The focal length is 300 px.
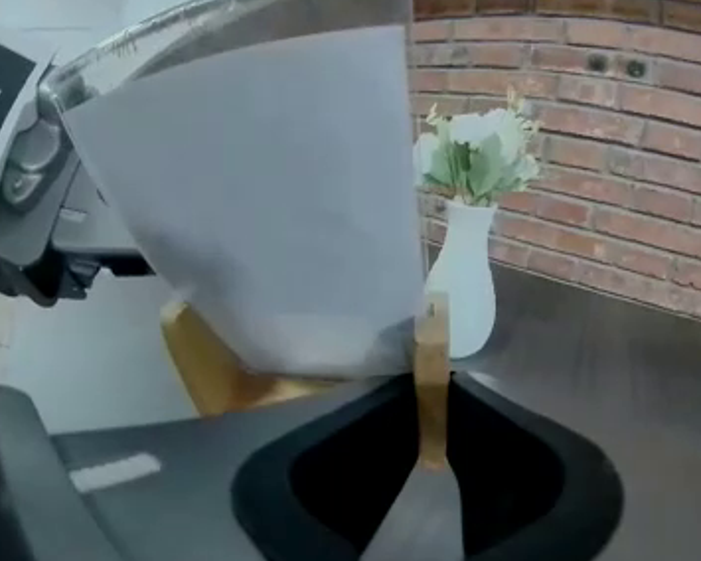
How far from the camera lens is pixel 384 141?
70 millimetres

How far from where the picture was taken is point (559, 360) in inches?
13.40

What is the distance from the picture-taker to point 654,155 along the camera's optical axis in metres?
0.31

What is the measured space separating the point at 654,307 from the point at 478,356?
1.344ft

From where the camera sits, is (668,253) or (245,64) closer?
(245,64)

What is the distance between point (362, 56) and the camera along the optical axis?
0.186ft

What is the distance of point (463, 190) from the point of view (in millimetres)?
286

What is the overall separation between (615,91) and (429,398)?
59.6 cm

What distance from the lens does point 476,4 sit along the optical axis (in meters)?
0.42

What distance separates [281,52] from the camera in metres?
0.06

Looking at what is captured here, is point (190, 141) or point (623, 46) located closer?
point (190, 141)

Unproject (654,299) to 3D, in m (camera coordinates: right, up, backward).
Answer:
(0.572, -0.063, -0.390)

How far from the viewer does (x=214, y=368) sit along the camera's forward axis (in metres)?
0.15

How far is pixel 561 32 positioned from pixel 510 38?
104mm

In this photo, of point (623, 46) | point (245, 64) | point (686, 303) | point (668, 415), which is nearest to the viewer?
point (245, 64)

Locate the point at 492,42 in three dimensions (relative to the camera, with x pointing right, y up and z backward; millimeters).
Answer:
(256, 476, -434)

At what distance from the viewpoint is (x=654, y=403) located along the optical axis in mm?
238

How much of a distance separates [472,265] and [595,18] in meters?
0.52

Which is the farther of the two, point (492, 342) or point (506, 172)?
point (492, 342)

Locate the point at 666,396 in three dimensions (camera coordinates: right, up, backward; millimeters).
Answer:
(378, -172, -239)

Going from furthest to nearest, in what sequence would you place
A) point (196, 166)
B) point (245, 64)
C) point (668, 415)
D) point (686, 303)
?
point (686, 303)
point (668, 415)
point (196, 166)
point (245, 64)

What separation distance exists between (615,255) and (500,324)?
0.29 metres

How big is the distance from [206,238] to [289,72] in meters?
0.07
